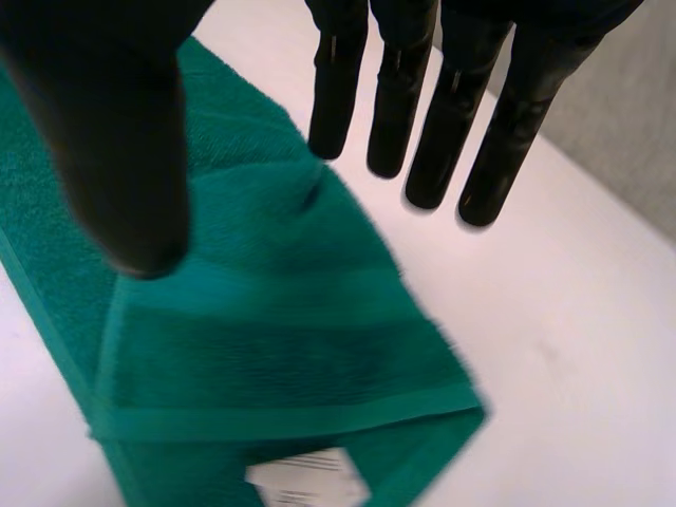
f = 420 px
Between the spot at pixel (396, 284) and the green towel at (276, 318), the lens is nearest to the green towel at (276, 318).
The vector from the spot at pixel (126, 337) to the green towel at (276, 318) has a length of 79 mm.
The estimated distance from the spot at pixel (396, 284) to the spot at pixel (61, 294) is 208 mm.
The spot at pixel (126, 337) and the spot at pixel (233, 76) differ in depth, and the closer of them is the spot at pixel (126, 337).
